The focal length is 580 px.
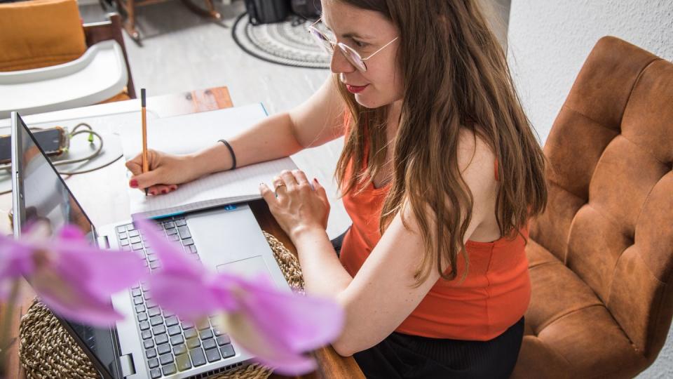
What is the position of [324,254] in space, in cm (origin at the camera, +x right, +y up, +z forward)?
(-2, -11, 97)

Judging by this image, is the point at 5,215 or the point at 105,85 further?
the point at 105,85

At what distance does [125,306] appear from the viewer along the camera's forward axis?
848 millimetres

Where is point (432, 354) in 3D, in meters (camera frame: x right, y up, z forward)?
(0.17, -0.29, 1.02)

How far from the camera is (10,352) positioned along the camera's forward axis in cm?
80

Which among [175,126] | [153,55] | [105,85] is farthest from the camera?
[153,55]

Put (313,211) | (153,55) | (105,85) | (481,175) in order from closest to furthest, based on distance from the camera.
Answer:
(481,175) → (313,211) → (105,85) → (153,55)

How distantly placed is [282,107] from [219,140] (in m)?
1.84

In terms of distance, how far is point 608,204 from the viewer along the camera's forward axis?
1.12 meters

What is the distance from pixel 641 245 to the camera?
39.6 inches

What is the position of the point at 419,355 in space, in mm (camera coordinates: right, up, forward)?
(146, -292, 1017)

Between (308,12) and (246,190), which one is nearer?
(246,190)

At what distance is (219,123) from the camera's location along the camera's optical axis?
1.37 metres

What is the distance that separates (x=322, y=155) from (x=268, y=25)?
1807 mm

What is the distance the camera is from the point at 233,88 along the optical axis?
3330 millimetres

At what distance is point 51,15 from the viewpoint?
196cm

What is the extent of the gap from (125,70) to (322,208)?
1.10 metres

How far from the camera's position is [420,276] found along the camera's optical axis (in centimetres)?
84

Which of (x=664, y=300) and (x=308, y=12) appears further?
(x=308, y=12)

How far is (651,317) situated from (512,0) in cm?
118

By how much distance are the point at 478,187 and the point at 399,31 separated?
26 cm

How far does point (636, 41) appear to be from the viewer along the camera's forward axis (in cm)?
135

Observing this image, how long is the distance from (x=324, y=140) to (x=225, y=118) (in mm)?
247
